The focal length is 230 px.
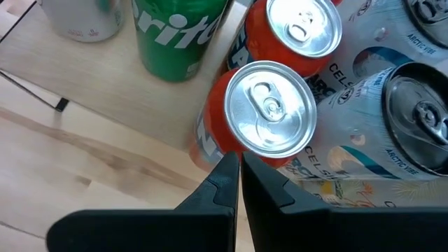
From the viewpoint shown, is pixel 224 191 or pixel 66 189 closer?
pixel 224 191

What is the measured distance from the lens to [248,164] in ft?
0.293

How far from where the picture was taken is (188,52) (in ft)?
0.587

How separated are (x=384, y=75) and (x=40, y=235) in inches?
15.98

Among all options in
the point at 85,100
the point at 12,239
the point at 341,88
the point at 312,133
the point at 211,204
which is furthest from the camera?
the point at 12,239

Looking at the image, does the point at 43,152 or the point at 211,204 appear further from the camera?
the point at 43,152

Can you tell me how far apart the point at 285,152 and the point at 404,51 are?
88 mm

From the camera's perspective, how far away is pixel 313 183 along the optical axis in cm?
22.2

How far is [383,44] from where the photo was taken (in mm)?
131

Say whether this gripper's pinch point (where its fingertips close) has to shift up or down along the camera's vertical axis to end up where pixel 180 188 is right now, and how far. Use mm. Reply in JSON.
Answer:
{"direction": "down", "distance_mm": 82}

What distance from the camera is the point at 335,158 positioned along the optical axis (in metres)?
0.128

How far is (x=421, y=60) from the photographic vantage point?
0.122 metres

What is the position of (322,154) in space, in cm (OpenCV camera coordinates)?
(6.0, 1.8, 13.6)

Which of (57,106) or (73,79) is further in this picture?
(57,106)

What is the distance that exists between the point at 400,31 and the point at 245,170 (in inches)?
4.56

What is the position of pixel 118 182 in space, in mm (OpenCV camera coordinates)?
(-154, 86, 335)

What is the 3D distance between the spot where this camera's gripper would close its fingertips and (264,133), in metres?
0.022

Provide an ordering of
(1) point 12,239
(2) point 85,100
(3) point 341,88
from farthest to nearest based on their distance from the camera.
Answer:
(1) point 12,239, (2) point 85,100, (3) point 341,88

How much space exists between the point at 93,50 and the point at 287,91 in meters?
0.197

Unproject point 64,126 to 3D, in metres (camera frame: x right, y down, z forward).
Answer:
(-0.232, 0.004, 0.332)

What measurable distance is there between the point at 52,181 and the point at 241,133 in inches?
12.68

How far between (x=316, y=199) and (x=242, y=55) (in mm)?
123

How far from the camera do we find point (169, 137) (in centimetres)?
22.6

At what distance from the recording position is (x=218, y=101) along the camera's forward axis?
127 millimetres

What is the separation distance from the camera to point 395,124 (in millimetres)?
99

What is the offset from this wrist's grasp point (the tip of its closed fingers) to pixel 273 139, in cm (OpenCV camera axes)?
(1.6, -1.0, 1.2)

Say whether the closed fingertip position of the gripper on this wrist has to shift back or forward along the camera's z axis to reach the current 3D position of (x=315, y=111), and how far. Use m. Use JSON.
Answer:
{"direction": "forward", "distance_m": 0.022}
